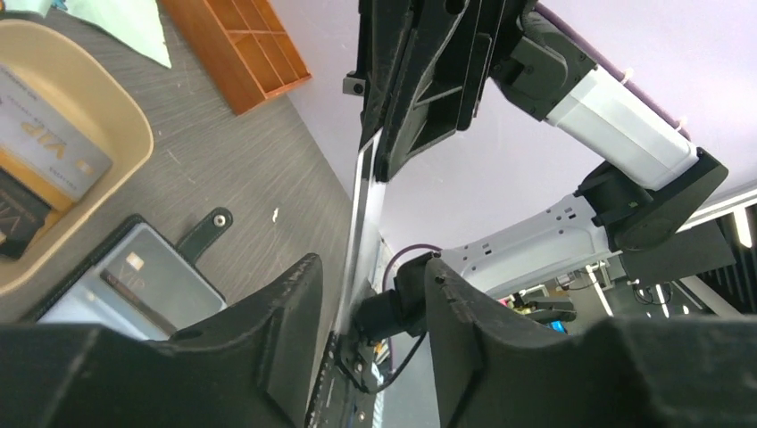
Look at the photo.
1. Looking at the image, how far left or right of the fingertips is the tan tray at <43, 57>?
8.5 in left.
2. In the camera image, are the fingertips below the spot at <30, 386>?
No.
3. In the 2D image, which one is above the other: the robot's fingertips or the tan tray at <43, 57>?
The tan tray at <43, 57>.
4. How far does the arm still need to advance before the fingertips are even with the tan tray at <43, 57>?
About 6.1 in.
